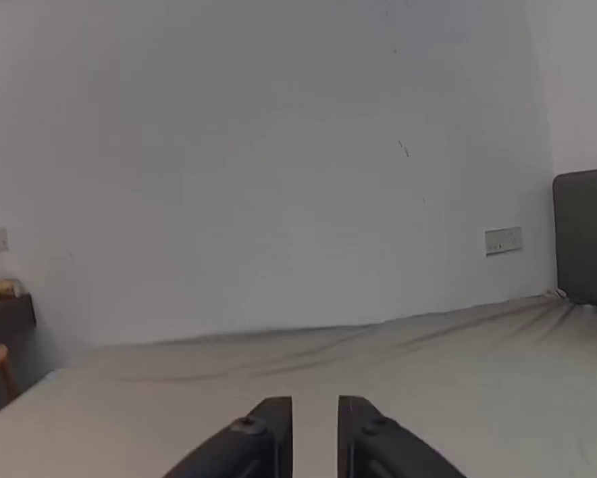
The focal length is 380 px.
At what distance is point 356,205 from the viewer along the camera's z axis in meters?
1.401

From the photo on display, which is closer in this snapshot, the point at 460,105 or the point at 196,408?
the point at 196,408

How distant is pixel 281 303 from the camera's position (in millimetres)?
1423

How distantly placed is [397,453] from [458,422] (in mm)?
775

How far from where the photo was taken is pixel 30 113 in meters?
1.355

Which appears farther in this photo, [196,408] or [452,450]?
[196,408]

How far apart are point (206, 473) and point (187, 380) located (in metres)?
1.116

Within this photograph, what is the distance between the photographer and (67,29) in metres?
1.327

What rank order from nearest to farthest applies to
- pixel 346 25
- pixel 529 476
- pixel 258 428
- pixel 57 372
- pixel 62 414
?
1. pixel 258 428
2. pixel 529 476
3. pixel 62 414
4. pixel 57 372
5. pixel 346 25

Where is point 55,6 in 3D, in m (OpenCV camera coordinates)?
(-1.125, -1.050, 1.315)

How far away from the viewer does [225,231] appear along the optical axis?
4.603ft

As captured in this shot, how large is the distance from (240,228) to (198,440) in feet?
2.647

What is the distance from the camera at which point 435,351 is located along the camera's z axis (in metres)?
1.076

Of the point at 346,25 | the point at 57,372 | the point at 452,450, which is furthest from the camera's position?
the point at 346,25

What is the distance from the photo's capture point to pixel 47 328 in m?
1.430

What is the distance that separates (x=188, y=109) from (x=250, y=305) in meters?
0.780

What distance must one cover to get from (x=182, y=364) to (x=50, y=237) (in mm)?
800

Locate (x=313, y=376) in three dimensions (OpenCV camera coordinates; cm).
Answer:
(4.1, 38.7, 103.8)

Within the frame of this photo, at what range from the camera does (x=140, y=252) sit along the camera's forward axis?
4.613 feet

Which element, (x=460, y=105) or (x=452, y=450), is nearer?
(x=452, y=450)

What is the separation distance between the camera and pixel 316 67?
4.461 ft

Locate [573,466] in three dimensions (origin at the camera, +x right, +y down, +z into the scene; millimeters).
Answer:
(462, 390, 464)

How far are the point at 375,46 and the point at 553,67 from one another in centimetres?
77.0
